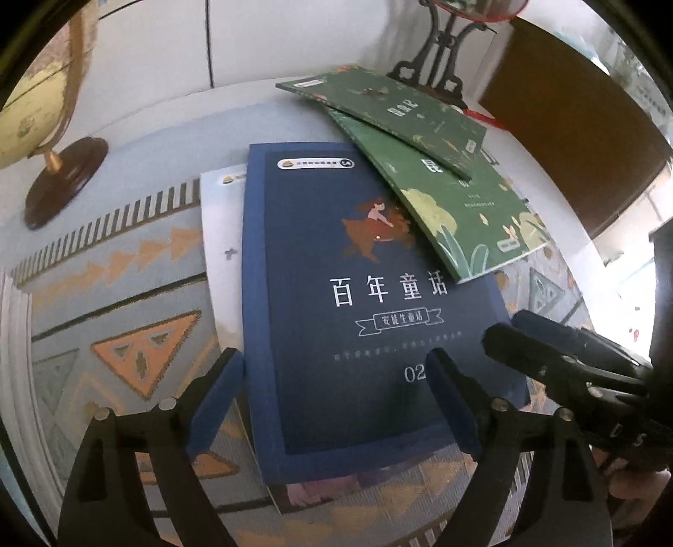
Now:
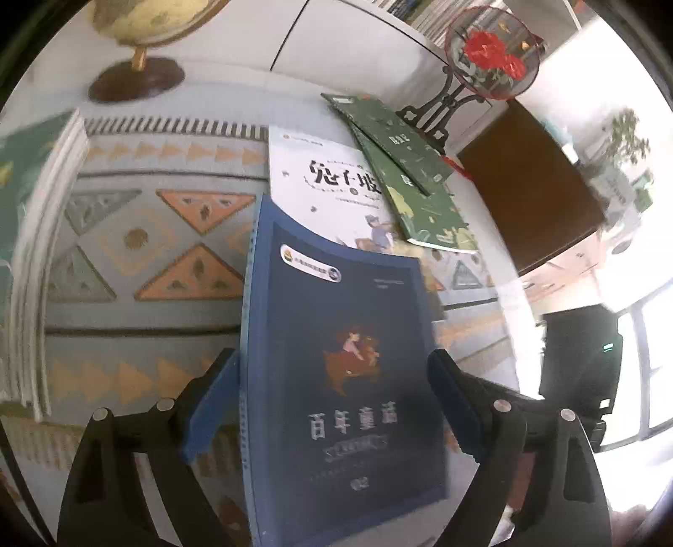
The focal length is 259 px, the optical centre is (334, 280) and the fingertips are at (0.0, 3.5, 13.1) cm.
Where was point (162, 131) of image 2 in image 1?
[84, 247]
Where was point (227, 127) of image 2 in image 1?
[151, 204]
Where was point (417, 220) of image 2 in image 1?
[465, 232]
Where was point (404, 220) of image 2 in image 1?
[443, 246]
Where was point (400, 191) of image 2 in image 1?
[427, 189]
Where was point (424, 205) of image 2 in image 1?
[468, 199]
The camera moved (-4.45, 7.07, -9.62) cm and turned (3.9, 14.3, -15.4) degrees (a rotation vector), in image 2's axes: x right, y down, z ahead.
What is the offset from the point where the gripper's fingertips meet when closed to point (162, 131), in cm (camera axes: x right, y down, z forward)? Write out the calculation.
Match in image 1: (84, 247)
Lens distortion: too large to triangulate
Depth: about 18.0 cm
Right of the camera: about -16.7 cm
Down from the camera: about -14.5 cm
From the fingertips = (right, down, depth) - fingertips = (-16.7, -14.5, 18.0) - (0.0, 3.5, 13.1) = (-16.7, -18.0, 4.9) cm
Between the fingers? no
